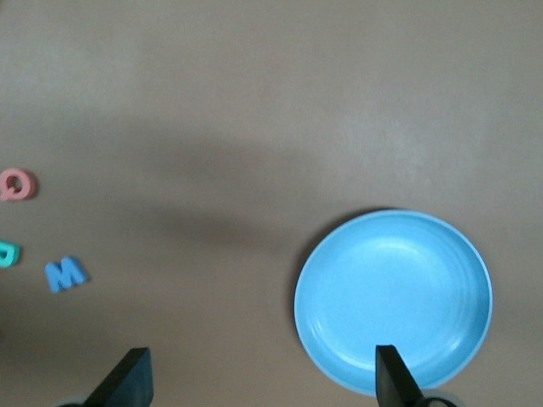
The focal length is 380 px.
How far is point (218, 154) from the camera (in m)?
0.386
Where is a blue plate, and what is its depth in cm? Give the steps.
Location: (395, 277)
Opposite edges: (295, 312), (491, 288)
Apparent size = sqrt((491 - 295)^2 + (312 - 288)^2) = 197 px
True size: about 19.6 cm
Depth = focal length * true size / apparent size = 380 * 19.6 / 197 = 37.8 cm
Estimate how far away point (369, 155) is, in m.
0.382
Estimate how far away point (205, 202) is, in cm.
39.4
